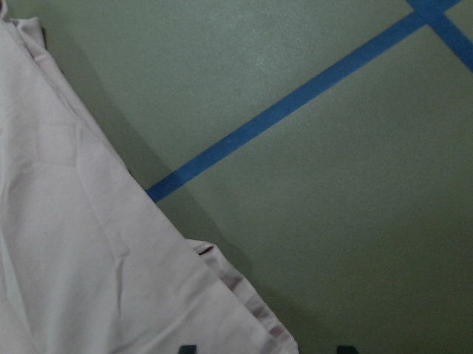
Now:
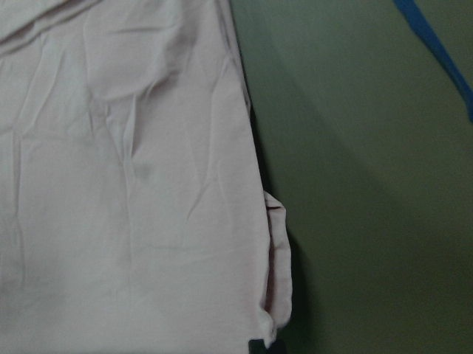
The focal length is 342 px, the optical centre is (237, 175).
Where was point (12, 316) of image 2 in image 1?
out of view
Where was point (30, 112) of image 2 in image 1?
out of view
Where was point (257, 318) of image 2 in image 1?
out of view
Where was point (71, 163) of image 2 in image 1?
out of view
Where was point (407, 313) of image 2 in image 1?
out of view
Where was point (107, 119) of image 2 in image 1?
out of view
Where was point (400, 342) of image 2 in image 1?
out of view
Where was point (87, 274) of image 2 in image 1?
out of view
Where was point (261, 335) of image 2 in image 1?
out of view
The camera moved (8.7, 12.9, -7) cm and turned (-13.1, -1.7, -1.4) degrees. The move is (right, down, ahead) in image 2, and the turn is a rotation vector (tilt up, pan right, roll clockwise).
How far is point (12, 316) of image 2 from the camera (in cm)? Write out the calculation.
In image 1: out of view, so can't triangulate
Depth ≈ 28.8 cm
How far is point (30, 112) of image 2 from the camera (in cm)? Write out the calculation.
In image 1: out of view, so can't triangulate
Depth ≈ 27.8 cm
